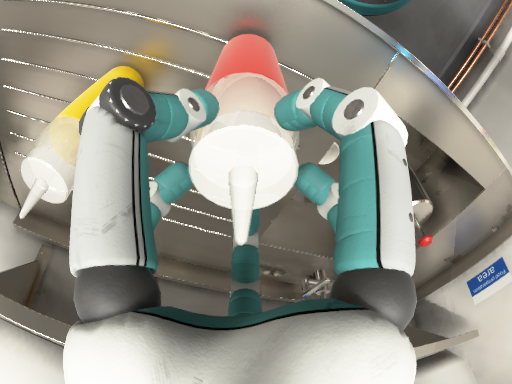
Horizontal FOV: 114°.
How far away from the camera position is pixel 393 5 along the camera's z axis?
0.688m

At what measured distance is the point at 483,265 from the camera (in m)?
0.708

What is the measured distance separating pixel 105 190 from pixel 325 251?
2.352 feet

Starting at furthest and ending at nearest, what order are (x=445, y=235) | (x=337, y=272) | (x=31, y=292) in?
(x=445, y=235) → (x=31, y=292) → (x=337, y=272)

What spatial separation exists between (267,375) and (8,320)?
40.5 centimetres

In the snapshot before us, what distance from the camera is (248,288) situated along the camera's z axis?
144 mm

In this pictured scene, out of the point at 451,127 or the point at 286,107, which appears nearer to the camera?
the point at 286,107

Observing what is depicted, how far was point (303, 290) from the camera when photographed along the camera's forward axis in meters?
0.678

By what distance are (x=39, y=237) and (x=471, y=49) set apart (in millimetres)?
2029

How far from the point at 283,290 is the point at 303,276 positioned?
0.253 ft

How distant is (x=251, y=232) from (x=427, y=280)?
1113 mm

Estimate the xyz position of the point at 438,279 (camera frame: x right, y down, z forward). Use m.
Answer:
(0.776, 0.372, 0.853)

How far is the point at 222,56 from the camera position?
8.27 inches

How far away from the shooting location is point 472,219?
0.597 metres

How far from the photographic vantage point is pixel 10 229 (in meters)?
0.493

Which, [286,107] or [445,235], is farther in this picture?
[445,235]

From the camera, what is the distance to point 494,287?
627mm

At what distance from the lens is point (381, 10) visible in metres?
0.730

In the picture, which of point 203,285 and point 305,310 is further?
point 203,285

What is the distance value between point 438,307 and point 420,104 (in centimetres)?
96.7

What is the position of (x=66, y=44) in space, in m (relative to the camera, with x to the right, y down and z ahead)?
(-0.288, -0.224, 0.268)

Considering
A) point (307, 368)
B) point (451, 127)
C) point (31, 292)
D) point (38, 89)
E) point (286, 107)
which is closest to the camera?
point (307, 368)

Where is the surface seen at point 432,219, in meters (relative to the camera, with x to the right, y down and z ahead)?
(0.548, 0.085, 0.663)
